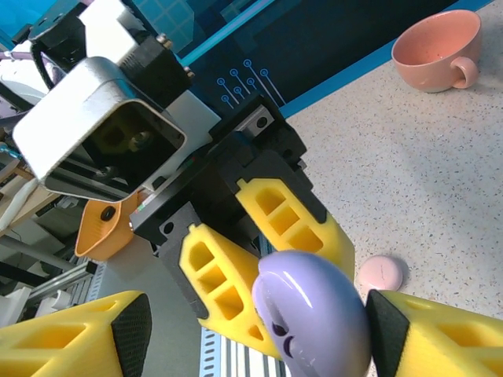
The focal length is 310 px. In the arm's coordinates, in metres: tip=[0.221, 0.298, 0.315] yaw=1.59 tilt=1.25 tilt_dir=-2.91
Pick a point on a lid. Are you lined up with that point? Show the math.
Lid: pixel (314, 314)
Where the gripper would land, going straight down: (259, 307)
Offset right in the picture ≈ 0.018 m
Offset up in the picture ≈ -0.006 m
Picture right, in the arm's axes = (cos(yaw), sin(yaw)) = (cos(1.59), sin(1.59)) = (-0.019, 1.000)
Picture up, in the arm's axes = (-sin(yaw), cos(yaw)) = (-1.000, -0.019)
Move = offset right × picture right + offset up × picture up = 0.018 × (-0.019, 1.000) + (-0.006) × (-1.000, -0.019) = (0.006, 0.018) m
New position = tip + move = (0.221, 0.298) + (0.006, 0.018) = (0.227, 0.316) m
Length of the move = √(0.006² + 0.018²) = 0.019 m
Lined up (within 0.02 m)? 0.019 < 0.02, so yes
